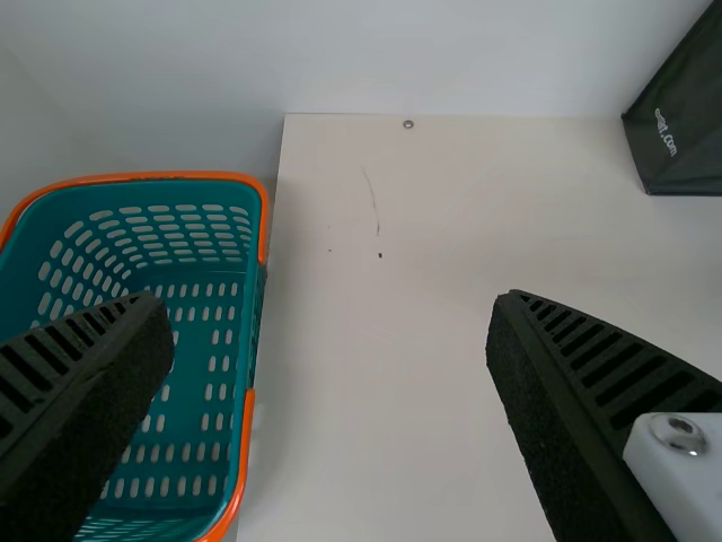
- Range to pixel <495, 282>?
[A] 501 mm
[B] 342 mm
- [A]
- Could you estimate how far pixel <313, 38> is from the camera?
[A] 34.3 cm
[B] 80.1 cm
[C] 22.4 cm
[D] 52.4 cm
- [D]
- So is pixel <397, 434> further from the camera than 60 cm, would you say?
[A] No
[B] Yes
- [A]
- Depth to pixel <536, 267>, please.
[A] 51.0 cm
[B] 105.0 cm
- [A]
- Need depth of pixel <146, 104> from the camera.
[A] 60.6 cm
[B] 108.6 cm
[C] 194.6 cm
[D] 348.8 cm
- [A]
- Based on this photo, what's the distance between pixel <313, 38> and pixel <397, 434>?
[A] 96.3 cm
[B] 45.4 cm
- [B]
